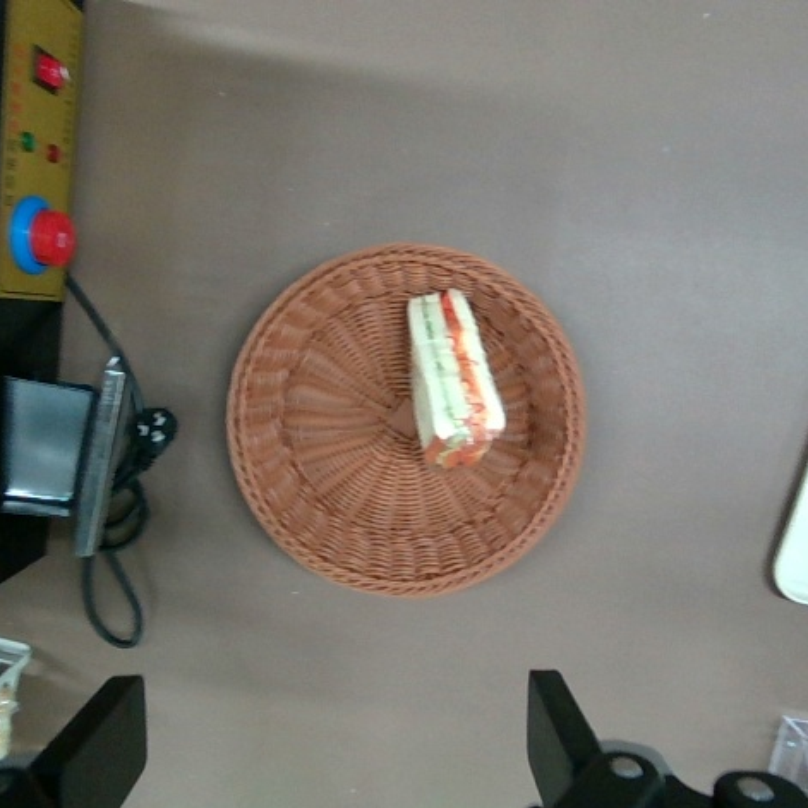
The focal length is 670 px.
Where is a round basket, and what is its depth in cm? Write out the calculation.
Location: (335, 479)
Endpoints: (227, 421), (584, 421)
Span in pixels = 584 - 227 = 357 px
True span ≈ 29.2 cm
Distance = focal length · true span / span in pixels = 670 · 29.2 / 357 = 54.8 cm
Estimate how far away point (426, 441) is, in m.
0.508
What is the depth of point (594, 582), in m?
0.626
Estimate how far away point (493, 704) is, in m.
0.640
